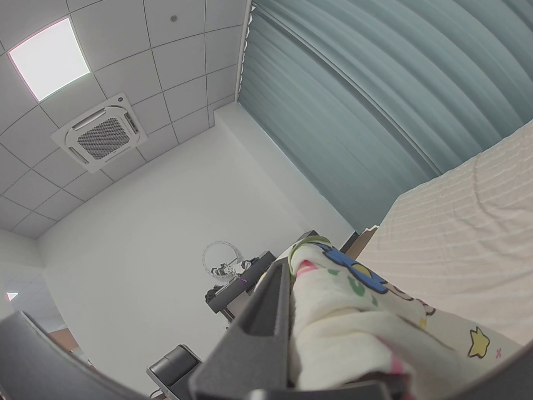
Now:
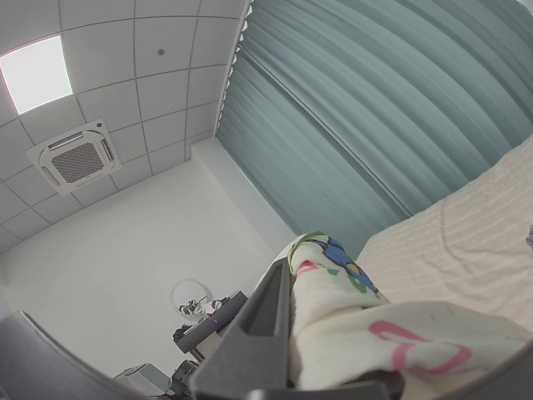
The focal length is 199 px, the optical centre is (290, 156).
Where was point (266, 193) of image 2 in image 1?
[291, 154]
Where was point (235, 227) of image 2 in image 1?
[262, 189]
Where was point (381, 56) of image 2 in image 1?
[407, 3]
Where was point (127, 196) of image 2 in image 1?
[155, 167]
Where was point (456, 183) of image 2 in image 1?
[489, 139]
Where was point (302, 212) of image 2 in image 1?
[328, 171]
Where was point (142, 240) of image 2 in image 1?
[173, 206]
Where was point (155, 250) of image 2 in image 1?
[186, 216]
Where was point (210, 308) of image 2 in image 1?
[240, 269]
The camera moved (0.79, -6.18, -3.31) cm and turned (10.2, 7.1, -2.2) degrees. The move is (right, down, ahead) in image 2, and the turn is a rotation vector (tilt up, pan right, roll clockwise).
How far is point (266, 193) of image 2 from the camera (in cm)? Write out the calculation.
In image 1: (291, 154)
Lens distortion: small
With the camera's turn undone = (291, 154) rotated by (-10.2, -7.1, 2.2) degrees = (265, 189)
Shift in y = 189 - 193 = -4 px, too small to triangulate
Depth: about 292.7 cm
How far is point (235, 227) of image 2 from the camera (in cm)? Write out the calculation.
In image 1: (262, 189)
Lens distortion: small
With the camera's turn undone = (262, 189) rotated by (-10.2, -7.1, 2.2) degrees = (232, 227)
Shift in x = 232 - 235 = -3 px, too small to triangulate
Depth: about 287.9 cm
